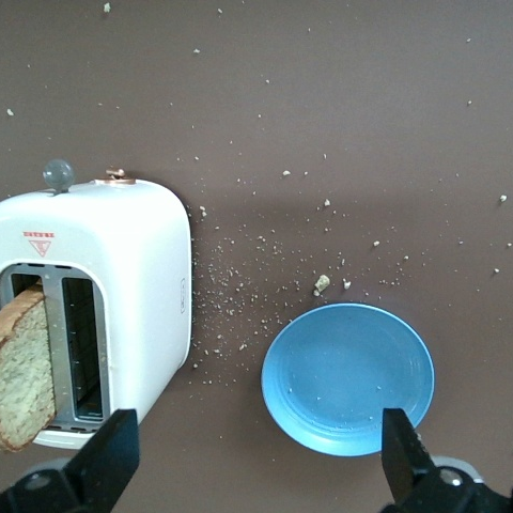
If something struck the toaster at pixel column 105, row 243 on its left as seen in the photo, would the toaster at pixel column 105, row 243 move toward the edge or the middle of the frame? the middle
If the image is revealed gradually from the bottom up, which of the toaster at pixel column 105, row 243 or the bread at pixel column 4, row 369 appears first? the bread
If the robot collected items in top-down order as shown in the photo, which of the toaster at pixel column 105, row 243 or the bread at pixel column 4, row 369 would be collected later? the bread
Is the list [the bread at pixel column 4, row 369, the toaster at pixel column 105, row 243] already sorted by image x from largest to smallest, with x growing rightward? no
